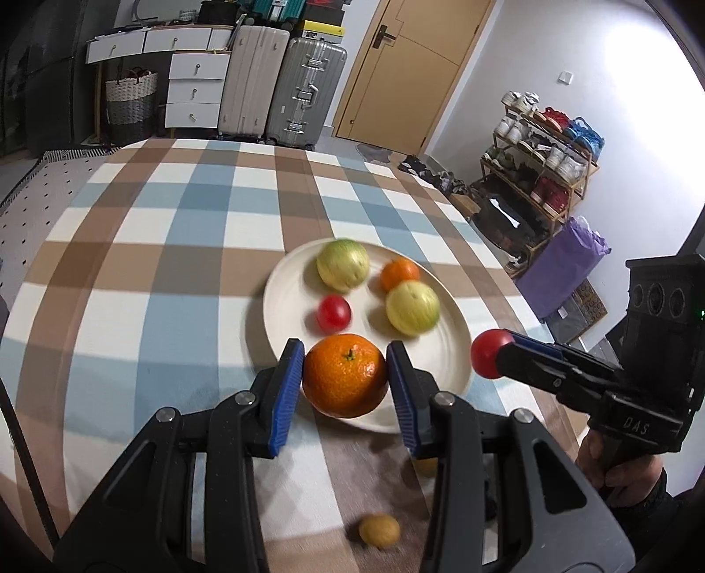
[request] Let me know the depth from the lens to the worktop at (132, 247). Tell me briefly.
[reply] Estimated at 215 millimeters.
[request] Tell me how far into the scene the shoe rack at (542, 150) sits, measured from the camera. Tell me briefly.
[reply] That's 1089 millimeters.
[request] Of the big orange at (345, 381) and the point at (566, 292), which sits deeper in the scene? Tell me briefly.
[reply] The point at (566, 292) is deeper.
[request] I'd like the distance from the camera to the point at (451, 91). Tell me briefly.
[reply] It's roughly 1948 millimeters from the lens.
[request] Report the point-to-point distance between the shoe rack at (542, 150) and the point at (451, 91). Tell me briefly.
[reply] Approximately 1340 millimeters.
